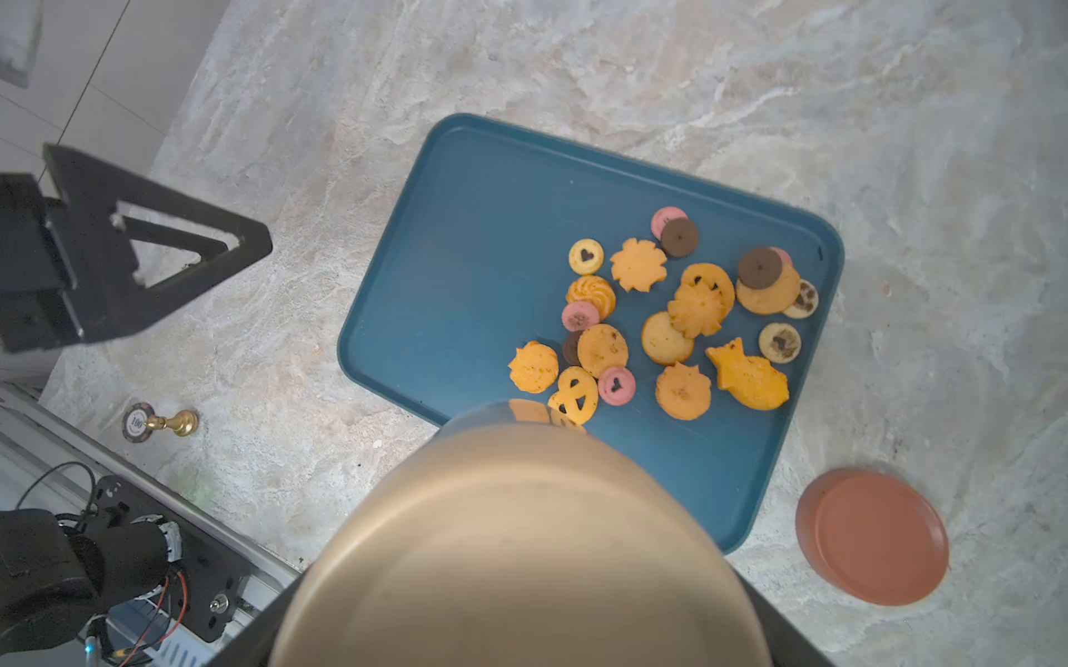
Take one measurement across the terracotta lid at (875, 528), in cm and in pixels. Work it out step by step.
Physical size ≈ 8.3 cm
Opposite edges: (852, 595), (893, 477)
Apparent size = √((893 - 852)² + (595 - 477)²) = 125 px
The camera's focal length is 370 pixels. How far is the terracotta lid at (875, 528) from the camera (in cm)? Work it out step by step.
Depth = focal length · physical size / apparent size = 370 · 8.3 / 125 = 24.6 cm
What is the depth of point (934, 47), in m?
0.315
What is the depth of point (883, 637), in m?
0.267
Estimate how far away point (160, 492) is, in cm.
38.7
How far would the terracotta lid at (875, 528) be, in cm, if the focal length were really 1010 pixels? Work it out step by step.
Depth = focal length · physical size / apparent size = 1010 · 8.3 / 125 = 67.1 cm
